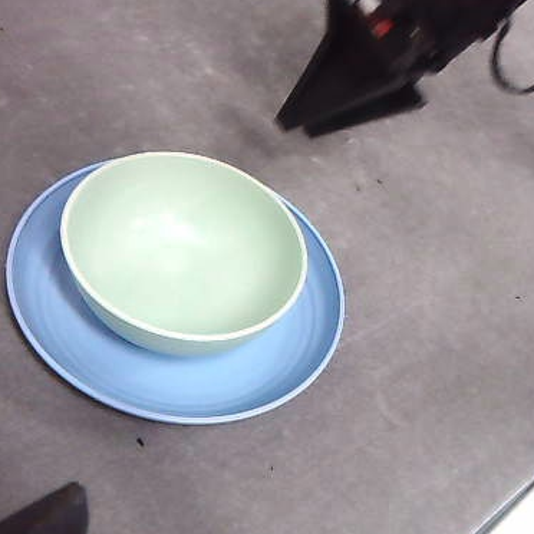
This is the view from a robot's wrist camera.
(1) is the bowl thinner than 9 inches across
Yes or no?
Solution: yes
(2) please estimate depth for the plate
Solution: The plate lies at roughly 15.5 inches from the camera.
